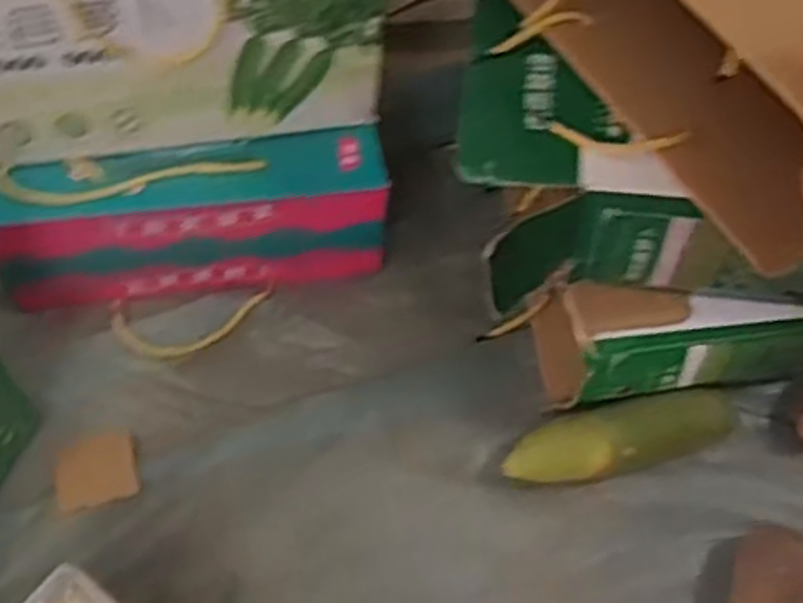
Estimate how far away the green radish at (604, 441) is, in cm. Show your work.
Endpoints: (501, 468), (735, 409)
Real span ~ 20.8 cm
Apparent span = sqrt((735 - 501)**2 + (468 - 409)**2) = 241 px
Focal length ~ 970 px
Distance = focal length * real span / apparent span = 970 * 20.8 / 241 = 83.7 cm
